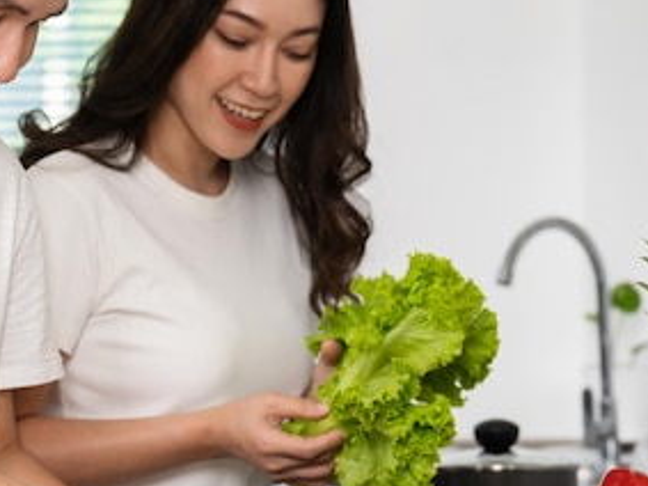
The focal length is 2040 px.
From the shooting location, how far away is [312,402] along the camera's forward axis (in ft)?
7.57

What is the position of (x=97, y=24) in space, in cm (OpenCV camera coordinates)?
(-50, -48, 448)

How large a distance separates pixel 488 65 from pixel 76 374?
2.12m

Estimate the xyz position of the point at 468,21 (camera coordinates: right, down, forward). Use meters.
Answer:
(0.30, -0.47, 4.32)

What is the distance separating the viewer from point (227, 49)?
95.4 inches

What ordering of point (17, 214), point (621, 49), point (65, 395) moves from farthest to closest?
1. point (621, 49)
2. point (65, 395)
3. point (17, 214)

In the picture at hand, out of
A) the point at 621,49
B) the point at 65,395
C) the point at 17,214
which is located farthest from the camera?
the point at 621,49

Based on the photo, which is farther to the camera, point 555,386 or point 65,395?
point 555,386

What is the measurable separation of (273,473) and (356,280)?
0.25 metres

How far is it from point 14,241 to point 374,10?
2385 mm

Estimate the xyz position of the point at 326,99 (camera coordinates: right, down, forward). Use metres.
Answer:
(0.00, -0.18, 2.62)

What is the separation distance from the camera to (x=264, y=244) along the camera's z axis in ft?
8.37

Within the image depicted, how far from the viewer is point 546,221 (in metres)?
4.06

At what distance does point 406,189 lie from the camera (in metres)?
4.33

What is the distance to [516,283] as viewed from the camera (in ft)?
14.3

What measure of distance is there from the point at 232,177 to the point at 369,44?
5.86 feet

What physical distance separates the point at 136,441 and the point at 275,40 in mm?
507

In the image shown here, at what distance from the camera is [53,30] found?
4449 millimetres

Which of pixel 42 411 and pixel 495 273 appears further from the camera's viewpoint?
pixel 495 273

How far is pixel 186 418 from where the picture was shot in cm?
232

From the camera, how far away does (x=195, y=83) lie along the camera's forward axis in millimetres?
2424

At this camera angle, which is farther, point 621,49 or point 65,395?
point 621,49

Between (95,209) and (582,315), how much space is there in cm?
214
